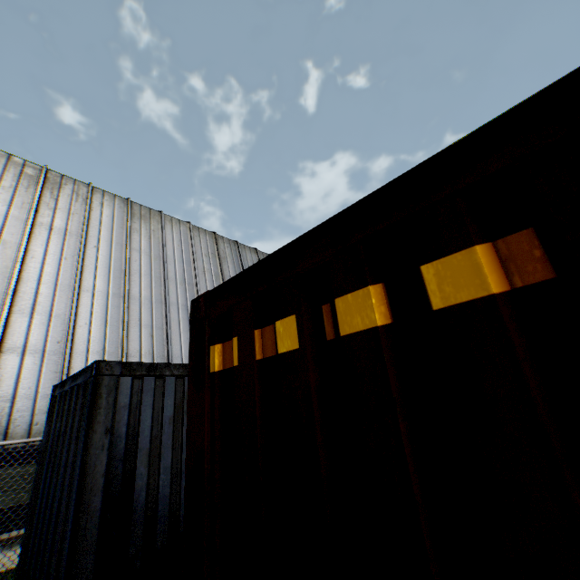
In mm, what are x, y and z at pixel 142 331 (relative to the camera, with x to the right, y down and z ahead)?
(-5070, 1420, 9984)

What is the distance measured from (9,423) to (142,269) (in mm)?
6128

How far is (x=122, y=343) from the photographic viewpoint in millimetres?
9297

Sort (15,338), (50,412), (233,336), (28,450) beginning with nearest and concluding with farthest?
(233,336) < (50,412) < (28,450) < (15,338)

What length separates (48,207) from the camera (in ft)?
33.0

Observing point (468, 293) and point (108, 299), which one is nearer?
point (468, 293)

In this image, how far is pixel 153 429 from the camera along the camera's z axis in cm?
388

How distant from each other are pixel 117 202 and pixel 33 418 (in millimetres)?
8713

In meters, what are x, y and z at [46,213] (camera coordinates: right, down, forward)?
(-8.31, -2.62, 9.91)

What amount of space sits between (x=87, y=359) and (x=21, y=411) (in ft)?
6.01

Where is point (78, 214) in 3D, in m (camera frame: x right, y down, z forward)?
(-7.82, -2.80, 10.72)

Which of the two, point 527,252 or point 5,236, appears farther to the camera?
point 5,236

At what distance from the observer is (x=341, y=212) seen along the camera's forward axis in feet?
4.25

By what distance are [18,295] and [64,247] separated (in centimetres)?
226

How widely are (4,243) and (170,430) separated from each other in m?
8.78

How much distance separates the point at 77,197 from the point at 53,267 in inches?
140

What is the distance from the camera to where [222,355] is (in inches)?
69.2

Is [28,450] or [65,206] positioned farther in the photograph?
[65,206]

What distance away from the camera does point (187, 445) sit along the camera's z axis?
1750 millimetres

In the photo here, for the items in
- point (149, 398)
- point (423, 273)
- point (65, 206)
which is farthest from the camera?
point (65, 206)

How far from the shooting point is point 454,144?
1001 millimetres

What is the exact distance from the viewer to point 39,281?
28.3 feet

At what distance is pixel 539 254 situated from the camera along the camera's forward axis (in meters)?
0.80
